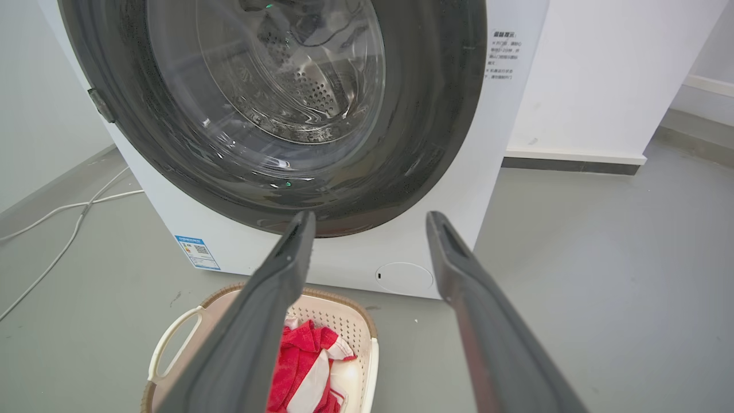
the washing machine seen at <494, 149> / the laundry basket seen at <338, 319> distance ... 0.373 meters
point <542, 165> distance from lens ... 1.008 meters
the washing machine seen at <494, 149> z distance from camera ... 0.366 meters
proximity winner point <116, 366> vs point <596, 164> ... point <116, 366>
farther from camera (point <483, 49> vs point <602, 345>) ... point <602, 345>
